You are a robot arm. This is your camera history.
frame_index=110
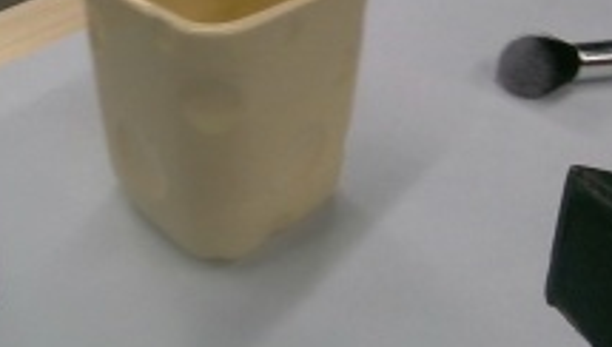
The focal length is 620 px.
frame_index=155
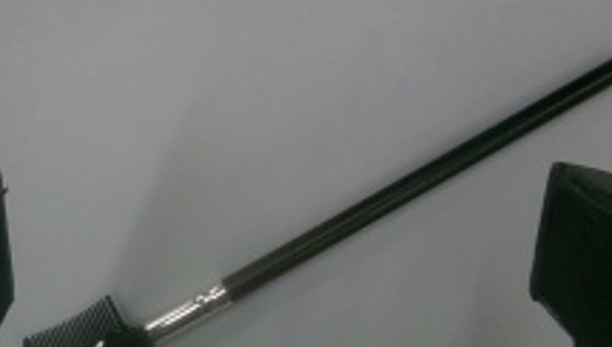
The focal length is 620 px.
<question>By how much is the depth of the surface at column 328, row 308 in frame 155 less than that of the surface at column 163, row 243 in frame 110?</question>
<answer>0.103 m</answer>
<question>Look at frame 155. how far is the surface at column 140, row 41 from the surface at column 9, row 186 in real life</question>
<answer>0.050 m</answer>
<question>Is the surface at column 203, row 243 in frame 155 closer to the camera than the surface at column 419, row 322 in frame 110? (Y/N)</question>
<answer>Y</answer>
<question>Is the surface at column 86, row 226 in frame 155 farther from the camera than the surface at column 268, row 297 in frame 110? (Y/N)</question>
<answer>N</answer>
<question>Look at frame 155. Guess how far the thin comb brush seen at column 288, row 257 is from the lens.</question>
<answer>0.148 m</answer>
